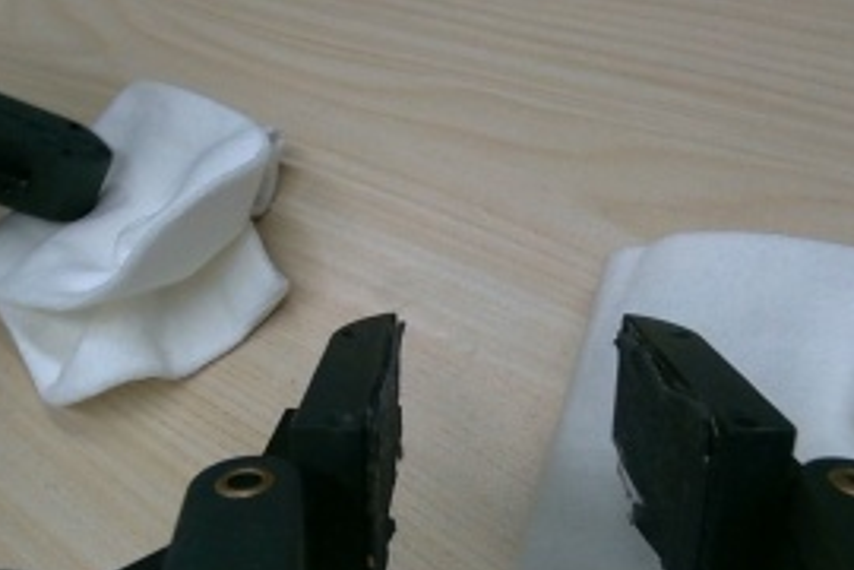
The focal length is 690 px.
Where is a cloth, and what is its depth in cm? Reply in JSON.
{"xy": [131, 289], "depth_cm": 16.1}
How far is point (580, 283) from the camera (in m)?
0.164
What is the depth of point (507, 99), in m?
0.205
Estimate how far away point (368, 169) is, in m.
0.197
